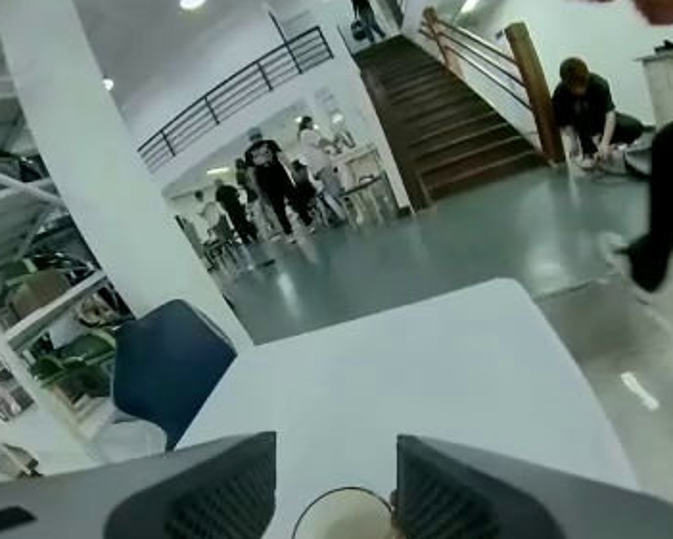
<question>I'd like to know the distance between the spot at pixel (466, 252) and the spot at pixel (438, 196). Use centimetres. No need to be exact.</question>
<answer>Roughly 132 centimetres.</answer>
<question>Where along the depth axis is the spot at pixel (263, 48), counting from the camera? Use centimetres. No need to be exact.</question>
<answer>Somewhere near 545 centimetres.</answer>
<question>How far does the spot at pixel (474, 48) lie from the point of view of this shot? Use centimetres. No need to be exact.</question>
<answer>I'd estimate 285 centimetres.</answer>
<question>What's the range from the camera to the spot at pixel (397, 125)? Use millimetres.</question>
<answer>Somewhere near 2370 millimetres.</answer>
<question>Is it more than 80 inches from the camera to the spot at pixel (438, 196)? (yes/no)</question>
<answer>Yes</answer>
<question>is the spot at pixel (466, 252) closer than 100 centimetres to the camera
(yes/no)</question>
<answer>No</answer>
